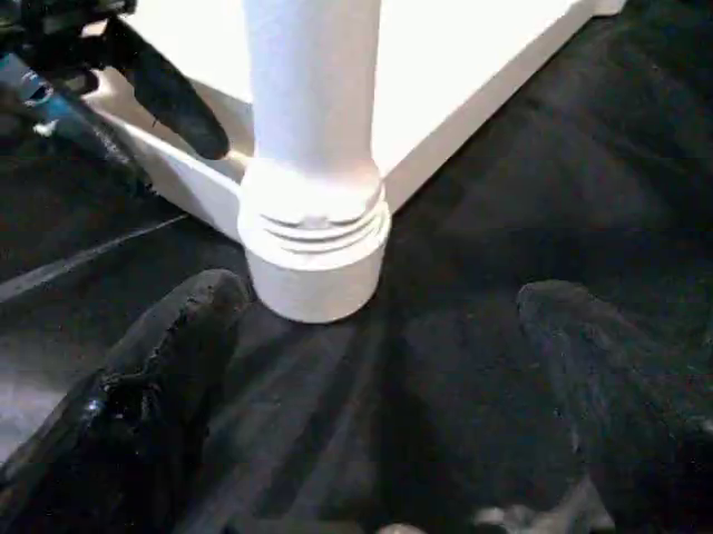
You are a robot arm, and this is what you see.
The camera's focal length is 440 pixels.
1. Give me the range from the camera to the surface at <107, 396>.
Options: 15 millimetres | 127 millimetres | 30 millimetres | 62 millimetres
62 millimetres
2. Judge whether the surface at <76, 423> lies more than 20 millimetres away from the camera.
Options: No | Yes
Yes
3. Kindly provide the distance between the surface at <107, 396> and the surface at <76, 423>. (in millimeters)
5 millimetres
